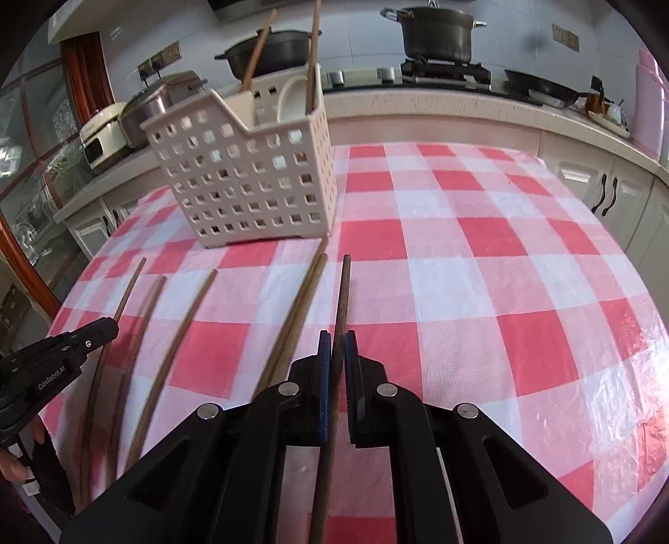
Prompt: From the camera, how far is point (318, 116)? Report lengths in meters. Number only.
Response: 0.172

Prompt: From the camera, how far is point (411, 237)? Report lengths in meters. Number only.
Response: 0.214

Prompt: From the camera, how far is point (294, 455)? Report lengths in meters. Number only.
Response: 0.109

Prompt: From the camera, how far is point (468, 210)? Report lengths in meters. Number only.
Response: 0.233

Prompt: From the camera, how far is point (412, 173)? Report lengths in meters. Number only.
Response: 0.303

Prompt: From the camera, how far is point (138, 288)? Report lengths in meters. Number only.
Response: 0.226

Prompt: Estimate how far point (412, 173) lies from point (318, 116) in the physical scene. Report lengths in meters. Number only.
Response: 0.172

Prompt: is point (228, 234) further away than 0.1 m from cam
Response: Yes.

